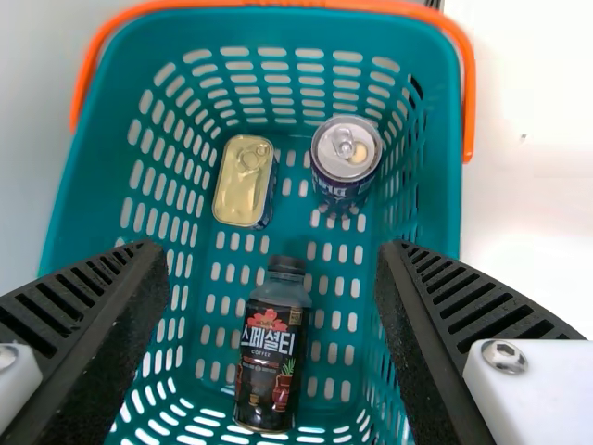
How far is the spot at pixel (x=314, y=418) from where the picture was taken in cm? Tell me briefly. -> 36.8 centimetres.
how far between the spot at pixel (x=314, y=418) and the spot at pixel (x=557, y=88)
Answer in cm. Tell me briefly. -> It's about 37.2 centimetres.
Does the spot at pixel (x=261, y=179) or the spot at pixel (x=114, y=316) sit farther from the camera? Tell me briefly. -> The more distant is the spot at pixel (x=261, y=179).
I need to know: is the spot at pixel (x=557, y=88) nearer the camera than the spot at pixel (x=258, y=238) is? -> Yes.
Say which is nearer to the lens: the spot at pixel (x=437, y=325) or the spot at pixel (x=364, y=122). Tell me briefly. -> That would be the spot at pixel (x=437, y=325).
